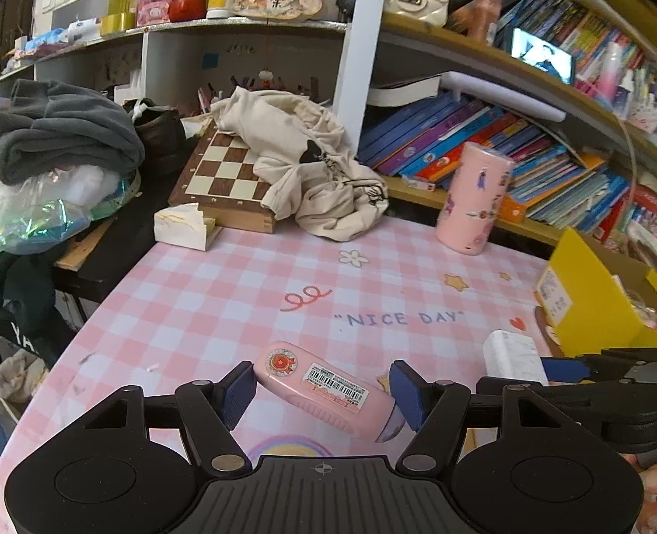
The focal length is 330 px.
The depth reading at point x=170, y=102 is 607 millimetres.
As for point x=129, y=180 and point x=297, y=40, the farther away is point x=297, y=40.
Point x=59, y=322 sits 297 millimetres from the camera.
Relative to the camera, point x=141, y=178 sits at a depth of 416 millimetres.
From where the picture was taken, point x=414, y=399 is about 111 millimetres away.
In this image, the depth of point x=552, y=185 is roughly 535 millimetres.
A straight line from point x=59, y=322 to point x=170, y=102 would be 536 millimetres long.
